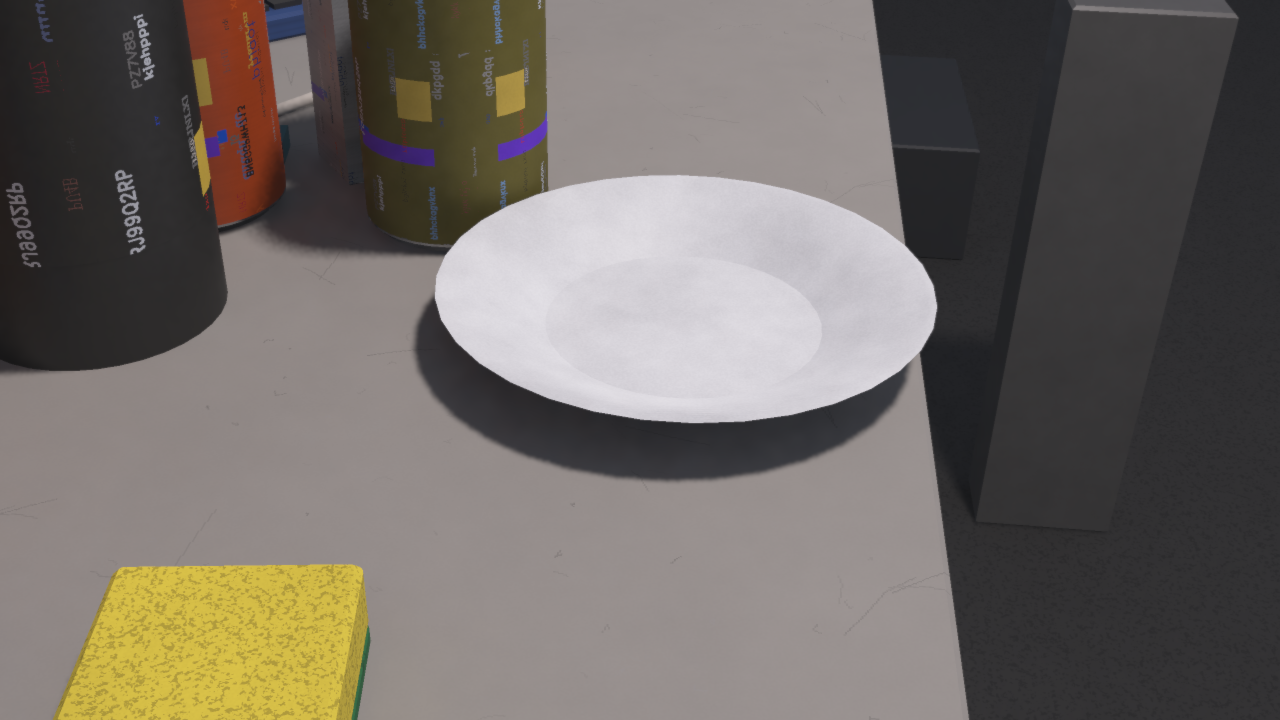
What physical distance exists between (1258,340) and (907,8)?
1707mm

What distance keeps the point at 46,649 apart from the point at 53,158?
0.157m

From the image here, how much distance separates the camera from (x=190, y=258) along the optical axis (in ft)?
1.587

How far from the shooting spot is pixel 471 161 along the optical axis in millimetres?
531

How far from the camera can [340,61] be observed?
0.573 m

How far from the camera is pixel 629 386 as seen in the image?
46.8 centimetres

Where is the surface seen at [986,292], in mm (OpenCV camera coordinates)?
(604, -118, 2458)

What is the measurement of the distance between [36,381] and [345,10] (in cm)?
19.3

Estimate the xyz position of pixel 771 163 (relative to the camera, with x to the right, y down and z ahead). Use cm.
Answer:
(5.9, -8.8, 63.1)

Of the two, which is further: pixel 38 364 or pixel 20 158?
pixel 38 364

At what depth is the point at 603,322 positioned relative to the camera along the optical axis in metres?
0.503

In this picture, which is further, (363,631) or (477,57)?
(477,57)

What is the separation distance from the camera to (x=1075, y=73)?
157.0 centimetres

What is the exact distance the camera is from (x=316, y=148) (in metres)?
0.634

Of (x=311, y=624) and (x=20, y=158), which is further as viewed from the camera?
(x=20, y=158)

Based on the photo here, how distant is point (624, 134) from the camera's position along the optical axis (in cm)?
65.5

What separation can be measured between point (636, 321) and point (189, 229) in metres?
0.157
